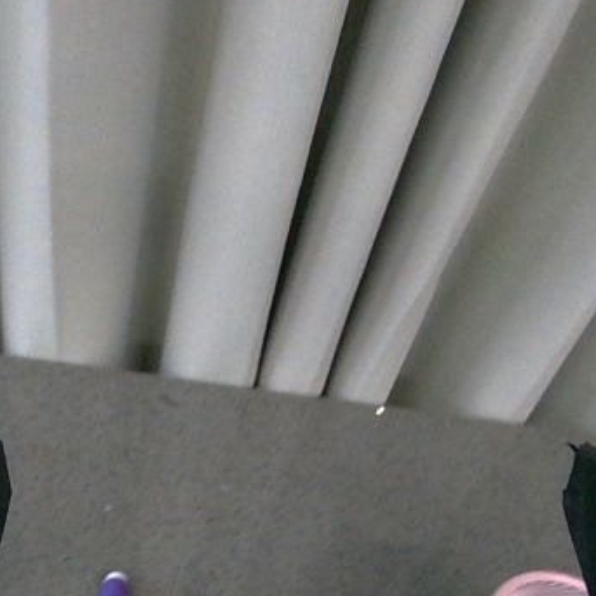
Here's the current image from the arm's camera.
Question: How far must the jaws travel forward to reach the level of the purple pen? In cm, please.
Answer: ~19.1 cm

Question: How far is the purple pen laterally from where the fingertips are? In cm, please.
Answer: left by 7.0 cm

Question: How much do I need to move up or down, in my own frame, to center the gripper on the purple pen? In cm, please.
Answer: down by 26.4 cm

